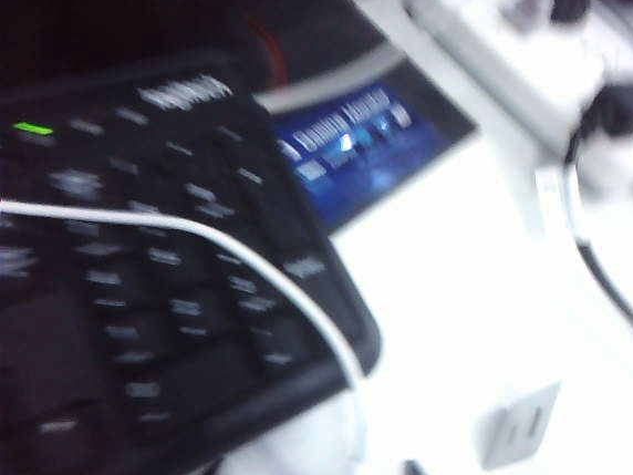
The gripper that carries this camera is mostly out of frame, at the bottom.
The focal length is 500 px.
From the tips of the fingers, how far is it to the black keyboard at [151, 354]?
Approximately 80 millimetres
